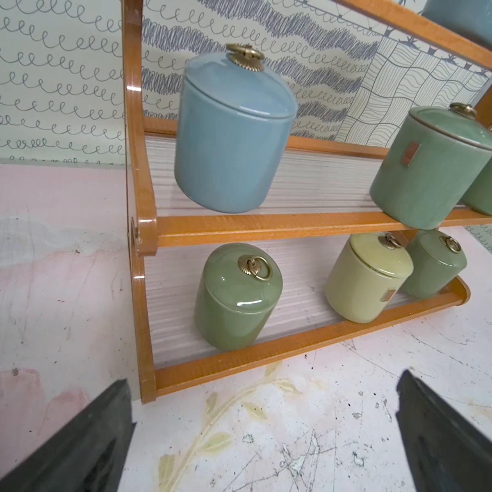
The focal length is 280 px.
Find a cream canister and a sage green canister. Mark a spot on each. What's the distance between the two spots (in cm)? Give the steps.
Cream canister: at (367, 276), depth ≈ 30.7 cm
Sage green canister: at (238, 298), depth ≈ 23.1 cm
Offset in the image plane ≈ 13.6 cm
Depth offset = 30.7 − 23.1 = 7.6 cm
Total distance = √(offset in the image plane² + depth offset²) = √(13.6² + 7.6²) = 15.6 cm
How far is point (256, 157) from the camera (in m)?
0.17
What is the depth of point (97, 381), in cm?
24.5
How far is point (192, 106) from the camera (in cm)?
15.9
